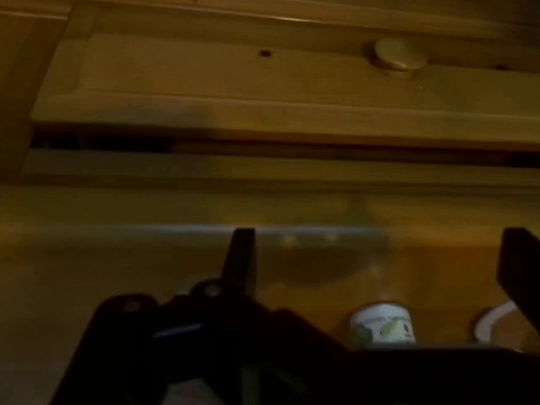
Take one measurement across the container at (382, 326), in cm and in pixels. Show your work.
Physical size ≈ 4.2 cm
Edges: (349, 327), (412, 322)
Size in the image = sqrt((412 - 349)^2 + (327 - 322)^2) = 63 px
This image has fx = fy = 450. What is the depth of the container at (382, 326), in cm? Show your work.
Depth = focal length * physical size / size in the image = 450 * 4.2 / 63 = 30.0 cm
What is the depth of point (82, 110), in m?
0.314
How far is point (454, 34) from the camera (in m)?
0.464
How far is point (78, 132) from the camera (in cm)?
31.4
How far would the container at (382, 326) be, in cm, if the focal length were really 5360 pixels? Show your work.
Depth = focal length * physical size / size in the image = 5360 * 4.2 / 63 = 357.3 cm
